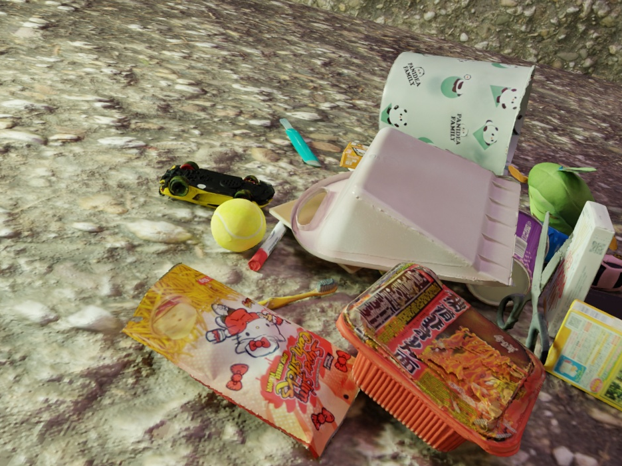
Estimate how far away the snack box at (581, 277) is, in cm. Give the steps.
Opposite edges: (607, 209), (548, 330)
Physical span across the view ≈ 16.5 cm
Span in the image = sqrt((607 - 548)^2 + (330 - 209)^2) = 135 px
Focal length ≈ 610 px
Depth = focal length * physical span / span in the image = 610 * 16.5 / 135 = 74.6 cm
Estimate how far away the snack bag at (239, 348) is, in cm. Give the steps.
Opposite edges: (161, 277), (354, 399)
Physical span across the view ≈ 21.0 cm
Span in the image = sqrt((354 - 161)^2 + (399 - 277)^2) = 228 px
Depth = focal length * physical span / span in the image = 610 * 21.0 / 228 = 56.2 cm
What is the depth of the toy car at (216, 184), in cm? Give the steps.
Opposite edges: (162, 175), (271, 200)
Physical span across the view ≈ 15.3 cm
Span in the image = sqrt((271 - 162)^2 + (200 - 175)^2) = 112 px
Depth = focal length * physical span / span in the image = 610 * 15.3 / 112 = 83.3 cm
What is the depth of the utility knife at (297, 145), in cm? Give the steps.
Opposite edges: (280, 118), (315, 166)
Physical span across the view ≈ 10.8 cm
Span in the image = sqrt((315 - 280)^2 + (166 - 118)^2) = 59 px
Depth = focal length * physical span / span in the image = 610 * 10.8 / 59 = 111.7 cm
